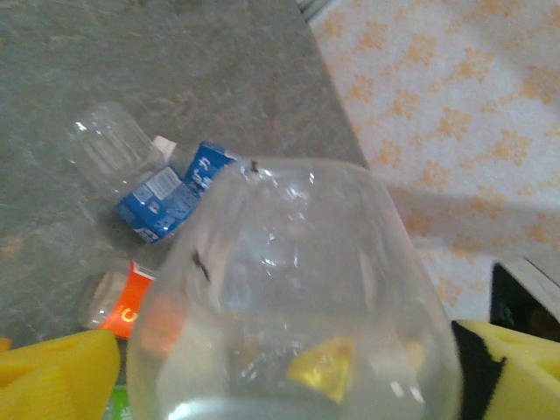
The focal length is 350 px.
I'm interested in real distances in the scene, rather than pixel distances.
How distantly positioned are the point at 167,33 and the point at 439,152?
476 millimetres

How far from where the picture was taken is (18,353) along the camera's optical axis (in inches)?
3.02

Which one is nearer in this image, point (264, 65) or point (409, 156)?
point (264, 65)

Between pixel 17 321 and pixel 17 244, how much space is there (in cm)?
5.9

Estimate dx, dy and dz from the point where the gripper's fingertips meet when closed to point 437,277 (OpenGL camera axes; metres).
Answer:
(0.307, -0.092, -0.556)

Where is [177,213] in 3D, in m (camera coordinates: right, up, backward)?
(-0.085, -0.003, -0.298)

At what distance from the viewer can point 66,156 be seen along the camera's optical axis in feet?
1.019

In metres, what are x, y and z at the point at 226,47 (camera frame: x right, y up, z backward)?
(-0.072, 0.237, -0.498)

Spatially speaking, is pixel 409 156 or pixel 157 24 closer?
pixel 157 24

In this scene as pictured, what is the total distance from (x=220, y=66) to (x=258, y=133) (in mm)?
106

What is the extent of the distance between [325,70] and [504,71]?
0.981 ft

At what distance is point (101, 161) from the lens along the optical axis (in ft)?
0.916

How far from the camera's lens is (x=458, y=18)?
21.37 inches

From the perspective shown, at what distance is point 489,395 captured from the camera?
2.93 inches

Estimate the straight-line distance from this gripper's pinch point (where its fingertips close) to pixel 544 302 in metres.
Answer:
0.090

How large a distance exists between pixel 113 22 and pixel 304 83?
0.323 m

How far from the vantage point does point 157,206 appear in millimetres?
290

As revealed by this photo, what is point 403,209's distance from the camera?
2.198 ft

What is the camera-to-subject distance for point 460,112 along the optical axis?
56.8 cm

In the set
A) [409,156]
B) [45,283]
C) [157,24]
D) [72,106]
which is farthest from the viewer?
[409,156]

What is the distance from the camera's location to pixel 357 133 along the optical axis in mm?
706

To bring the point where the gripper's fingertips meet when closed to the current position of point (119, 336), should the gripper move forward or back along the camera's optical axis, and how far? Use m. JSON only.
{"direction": "forward", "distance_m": 0.165}

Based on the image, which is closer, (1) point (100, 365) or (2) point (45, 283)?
(1) point (100, 365)

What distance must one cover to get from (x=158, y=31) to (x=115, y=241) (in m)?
0.272

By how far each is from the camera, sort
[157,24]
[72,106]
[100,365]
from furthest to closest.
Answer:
1. [157,24]
2. [72,106]
3. [100,365]

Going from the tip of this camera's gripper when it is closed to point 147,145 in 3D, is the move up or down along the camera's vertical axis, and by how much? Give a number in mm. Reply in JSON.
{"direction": "up", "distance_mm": 93}

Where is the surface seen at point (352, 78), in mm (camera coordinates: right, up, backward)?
(153, 266, -689)
